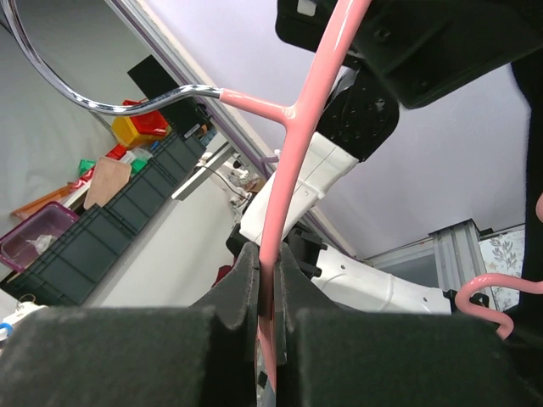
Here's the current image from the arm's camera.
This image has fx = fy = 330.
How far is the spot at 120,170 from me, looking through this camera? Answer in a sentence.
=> The picture puts the spot at 120,170 at a depth of 240.7 centimetres.
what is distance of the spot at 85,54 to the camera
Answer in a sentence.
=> The estimated depth of the spot at 85,54 from the camera is 297.5 centimetres.
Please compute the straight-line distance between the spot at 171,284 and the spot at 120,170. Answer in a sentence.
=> The distance of the spot at 171,284 from the spot at 120,170 is about 90.4 centimetres.
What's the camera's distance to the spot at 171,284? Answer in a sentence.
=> From the viewpoint of this photo, the spot at 171,284 is 241.3 centimetres away.
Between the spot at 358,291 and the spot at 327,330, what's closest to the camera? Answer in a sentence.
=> Of the spot at 358,291 and the spot at 327,330, the one in front from the camera's view is the spot at 327,330.
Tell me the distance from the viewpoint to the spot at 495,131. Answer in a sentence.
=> Along the camera's viewing axis, the spot at 495,131 is 59.6 centimetres out.
